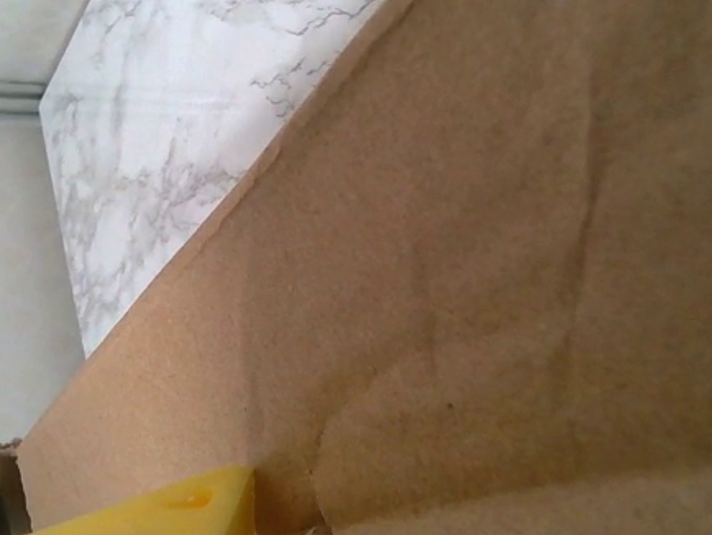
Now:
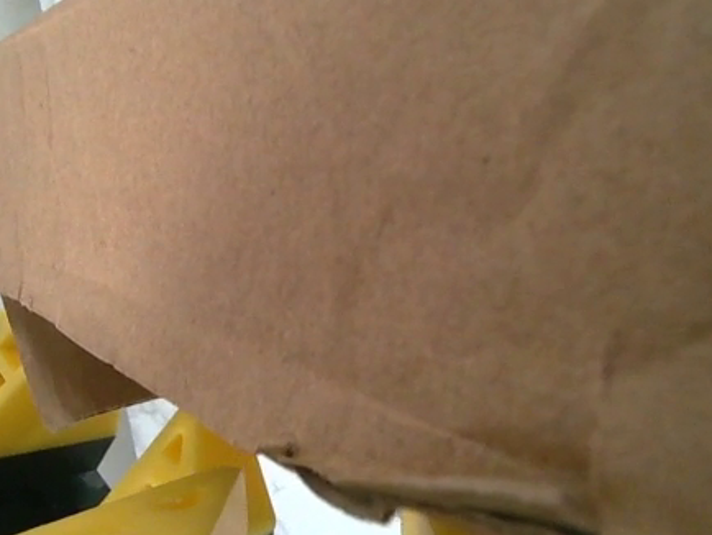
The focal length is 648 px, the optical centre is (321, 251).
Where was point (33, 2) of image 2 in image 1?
[44, 171]
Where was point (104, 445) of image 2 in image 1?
out of view
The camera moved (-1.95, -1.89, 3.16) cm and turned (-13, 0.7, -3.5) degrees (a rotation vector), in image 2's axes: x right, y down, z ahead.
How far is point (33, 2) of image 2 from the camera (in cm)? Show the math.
Match in image 1: (44, 171)
Lens distortion: small
Without the rotation = (44, 171) rotated by (13, -0.7, 3.5) degrees = (28, -5)
Disparity in y = -5 − 2 = -7 px, too small to triangulate
Estimated depth ≈ 65.5 cm
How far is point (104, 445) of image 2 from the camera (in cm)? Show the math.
Match in image 1: out of view, so can't triangulate
Estimated depth ≈ 20.8 cm
